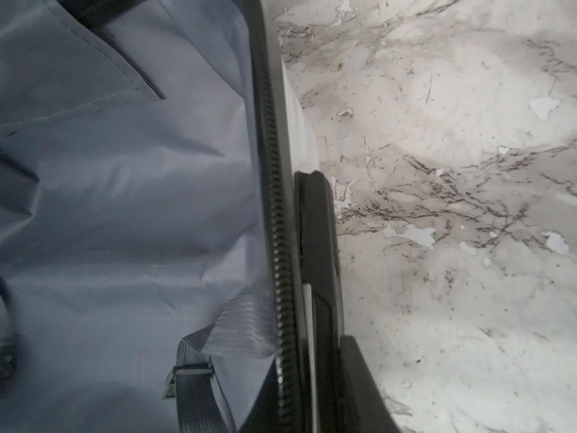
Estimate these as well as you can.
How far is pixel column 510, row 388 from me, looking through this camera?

Close to 5.0 inches.

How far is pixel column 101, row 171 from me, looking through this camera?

Close to 8.4 inches.

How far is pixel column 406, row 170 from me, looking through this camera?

Close to 6.5 inches.

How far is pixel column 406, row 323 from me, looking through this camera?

Close to 6.0 inches.

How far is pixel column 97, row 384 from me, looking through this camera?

Close to 8.1 inches.

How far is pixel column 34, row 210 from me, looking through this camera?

Close to 9.0 inches.

